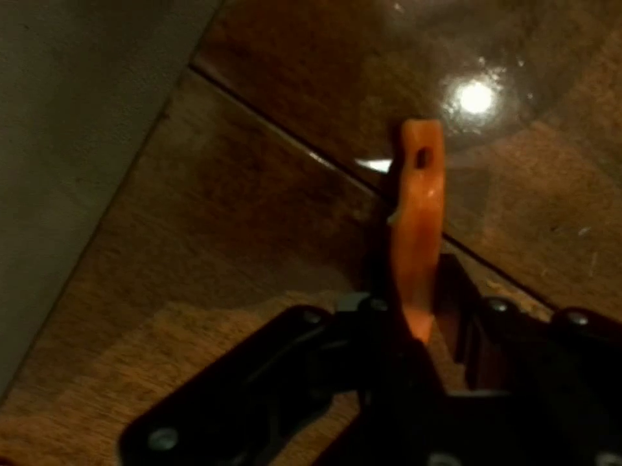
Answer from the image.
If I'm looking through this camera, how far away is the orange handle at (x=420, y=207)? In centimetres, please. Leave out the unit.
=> 14.8
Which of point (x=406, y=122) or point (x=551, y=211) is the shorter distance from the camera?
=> point (x=406, y=122)
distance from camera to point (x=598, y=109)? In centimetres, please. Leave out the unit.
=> 15.9
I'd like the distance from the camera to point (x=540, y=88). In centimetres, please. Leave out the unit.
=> 15.3
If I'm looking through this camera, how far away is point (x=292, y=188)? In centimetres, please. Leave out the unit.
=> 15.4
